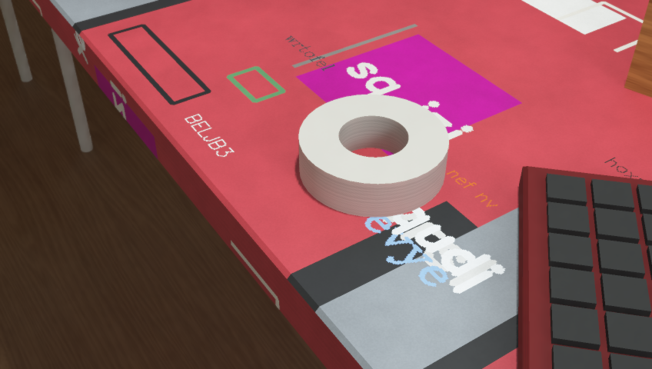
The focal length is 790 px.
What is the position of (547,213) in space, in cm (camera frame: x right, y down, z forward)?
(9.1, 1.2, 32.8)

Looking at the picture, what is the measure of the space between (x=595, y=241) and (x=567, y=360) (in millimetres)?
66

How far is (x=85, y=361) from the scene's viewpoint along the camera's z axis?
54.99 inches

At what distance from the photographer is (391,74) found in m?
0.44

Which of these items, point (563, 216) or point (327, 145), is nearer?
point (563, 216)

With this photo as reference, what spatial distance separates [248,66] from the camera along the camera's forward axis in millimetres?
443

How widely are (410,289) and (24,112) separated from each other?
6.102 feet

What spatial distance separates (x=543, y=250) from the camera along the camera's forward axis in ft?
1.02

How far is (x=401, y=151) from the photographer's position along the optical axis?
352 millimetres

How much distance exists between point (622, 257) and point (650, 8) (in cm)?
15.6

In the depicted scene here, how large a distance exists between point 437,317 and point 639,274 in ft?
0.26

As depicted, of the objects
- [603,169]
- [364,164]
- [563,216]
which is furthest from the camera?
[603,169]

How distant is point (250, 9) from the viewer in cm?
49.4

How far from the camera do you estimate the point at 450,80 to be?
43.2cm

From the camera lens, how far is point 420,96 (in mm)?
420

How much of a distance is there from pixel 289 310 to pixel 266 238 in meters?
0.03

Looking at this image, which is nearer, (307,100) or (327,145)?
(327,145)

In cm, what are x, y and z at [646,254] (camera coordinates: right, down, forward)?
(12.5, 2.7, 31.0)

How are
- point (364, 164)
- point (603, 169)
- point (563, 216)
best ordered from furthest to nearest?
point (603, 169) > point (364, 164) > point (563, 216)

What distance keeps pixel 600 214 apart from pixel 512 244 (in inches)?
1.46

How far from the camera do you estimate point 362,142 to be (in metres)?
0.38

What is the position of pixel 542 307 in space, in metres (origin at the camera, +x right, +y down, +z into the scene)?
(0.079, 0.045, 0.289)

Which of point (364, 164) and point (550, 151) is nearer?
point (364, 164)
